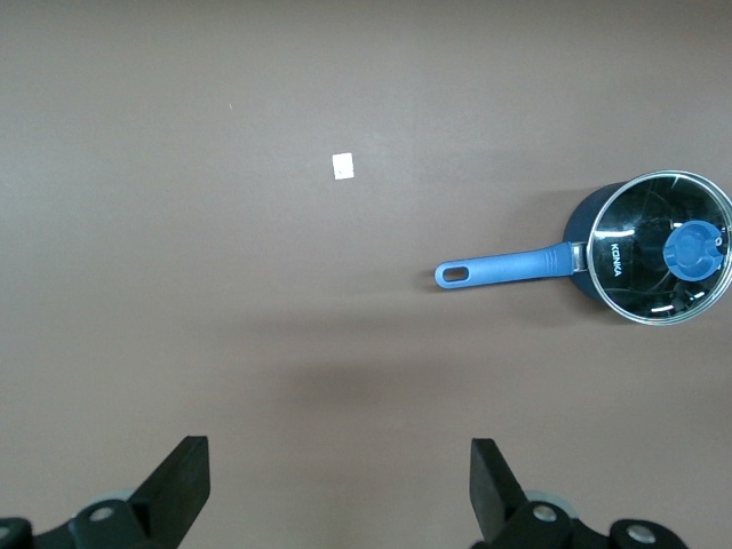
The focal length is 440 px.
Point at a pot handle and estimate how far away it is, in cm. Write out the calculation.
Pixel: (555, 260)
Endpoints: (436, 280), (573, 257)
Size in pixels = sqrt((573 - 436)**2 + (280 - 257)**2) = 139 px
Actual size ~ 15.9 cm
Depth = focal length * actual size / size in pixels = 440 * 15.9 / 139 = 50.3 cm
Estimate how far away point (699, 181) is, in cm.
48.3
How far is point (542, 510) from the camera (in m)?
0.10
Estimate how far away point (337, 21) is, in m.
0.54
